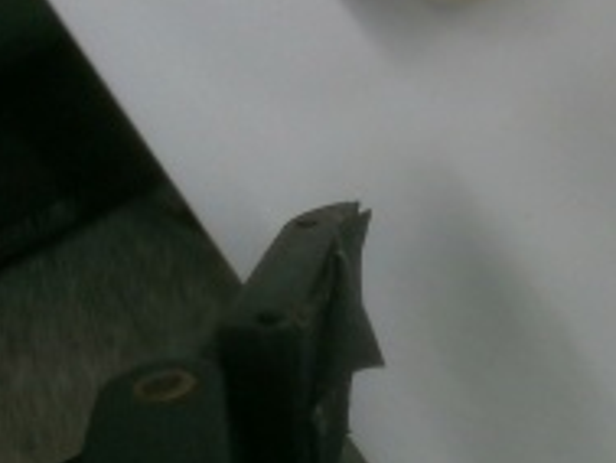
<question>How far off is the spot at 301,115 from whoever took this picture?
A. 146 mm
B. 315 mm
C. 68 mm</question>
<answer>A.</answer>
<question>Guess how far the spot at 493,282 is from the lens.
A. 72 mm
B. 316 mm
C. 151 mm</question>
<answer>C.</answer>
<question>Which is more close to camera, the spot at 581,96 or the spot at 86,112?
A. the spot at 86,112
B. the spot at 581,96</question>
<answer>B.</answer>
